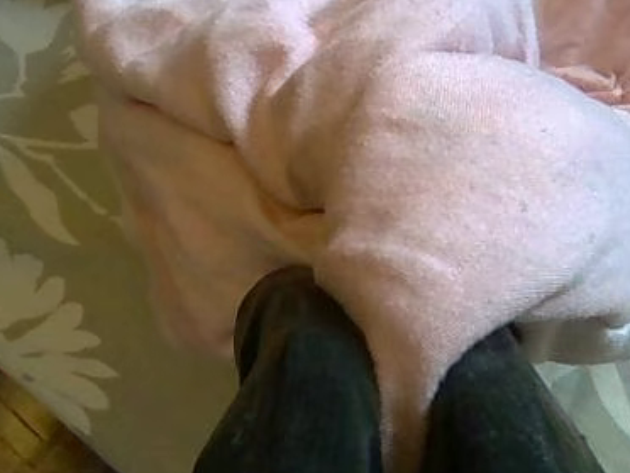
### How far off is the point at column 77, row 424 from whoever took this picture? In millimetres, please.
Roughly 262 millimetres from the viewpoint.

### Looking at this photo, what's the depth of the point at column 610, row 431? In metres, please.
That's 0.25 metres.

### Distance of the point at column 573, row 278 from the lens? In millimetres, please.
Its depth is about 73 millimetres.

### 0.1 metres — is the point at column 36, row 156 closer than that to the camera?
no

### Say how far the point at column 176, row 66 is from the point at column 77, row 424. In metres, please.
approx 0.19 metres

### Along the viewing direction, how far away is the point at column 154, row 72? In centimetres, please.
Somewhere near 13 centimetres.

